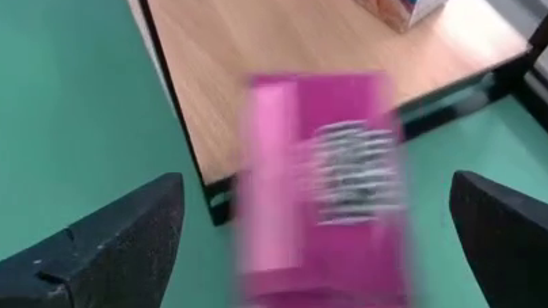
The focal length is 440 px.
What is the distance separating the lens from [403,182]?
247 millimetres

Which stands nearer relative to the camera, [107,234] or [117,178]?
[107,234]

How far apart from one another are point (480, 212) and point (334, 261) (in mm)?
34

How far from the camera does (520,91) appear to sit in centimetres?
26.8

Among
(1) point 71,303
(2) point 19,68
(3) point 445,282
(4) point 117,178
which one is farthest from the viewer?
(2) point 19,68

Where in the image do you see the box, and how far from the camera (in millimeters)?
(322, 191), 112 millimeters

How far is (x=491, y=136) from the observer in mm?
262

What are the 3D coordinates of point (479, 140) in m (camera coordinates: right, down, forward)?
(0.123, -0.008, 0.260)

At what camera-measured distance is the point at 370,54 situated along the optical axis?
23.5cm

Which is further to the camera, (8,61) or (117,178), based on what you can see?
(8,61)

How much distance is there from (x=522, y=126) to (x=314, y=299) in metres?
0.224

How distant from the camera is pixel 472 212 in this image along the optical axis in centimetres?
9.7

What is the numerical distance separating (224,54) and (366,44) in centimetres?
7.8

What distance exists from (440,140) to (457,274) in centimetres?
7.8

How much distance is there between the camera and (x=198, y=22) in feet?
0.814

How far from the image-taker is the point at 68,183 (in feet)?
0.817

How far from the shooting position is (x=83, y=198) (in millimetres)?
245

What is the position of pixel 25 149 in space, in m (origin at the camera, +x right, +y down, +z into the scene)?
(-0.143, -0.003, 0.259)
